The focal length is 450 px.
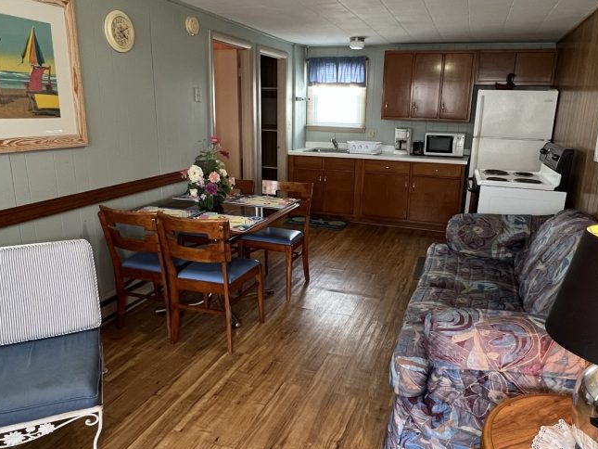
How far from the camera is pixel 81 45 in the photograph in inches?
111

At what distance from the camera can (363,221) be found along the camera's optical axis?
5.67 metres

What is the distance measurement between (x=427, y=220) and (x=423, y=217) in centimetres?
6

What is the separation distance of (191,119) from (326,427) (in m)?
2.70

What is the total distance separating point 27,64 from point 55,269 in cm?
115

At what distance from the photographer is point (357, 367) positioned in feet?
8.57

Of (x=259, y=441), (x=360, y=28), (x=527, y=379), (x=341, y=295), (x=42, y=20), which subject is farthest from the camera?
(x=360, y=28)

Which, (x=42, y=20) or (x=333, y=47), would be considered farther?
(x=333, y=47)

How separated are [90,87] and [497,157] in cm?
386

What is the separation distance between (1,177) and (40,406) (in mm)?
1308

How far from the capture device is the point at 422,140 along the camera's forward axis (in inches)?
223

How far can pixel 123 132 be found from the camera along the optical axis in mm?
3185

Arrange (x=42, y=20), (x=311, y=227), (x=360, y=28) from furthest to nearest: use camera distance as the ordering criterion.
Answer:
(x=311, y=227) → (x=360, y=28) → (x=42, y=20)

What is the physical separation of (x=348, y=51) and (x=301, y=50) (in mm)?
602

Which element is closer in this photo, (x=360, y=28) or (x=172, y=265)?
(x=172, y=265)

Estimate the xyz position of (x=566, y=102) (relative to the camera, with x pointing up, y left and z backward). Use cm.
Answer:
(111, -245, -405)

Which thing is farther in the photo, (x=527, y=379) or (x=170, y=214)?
(x=170, y=214)

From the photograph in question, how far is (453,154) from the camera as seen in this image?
5373 millimetres

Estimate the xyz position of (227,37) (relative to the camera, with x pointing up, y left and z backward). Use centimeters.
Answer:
(172, 65, -423)

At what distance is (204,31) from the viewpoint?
153 inches

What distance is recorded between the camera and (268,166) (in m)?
5.96

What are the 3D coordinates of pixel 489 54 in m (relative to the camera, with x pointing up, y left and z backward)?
(1.89, -2.13, -4.98)

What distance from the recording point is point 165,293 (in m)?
2.81
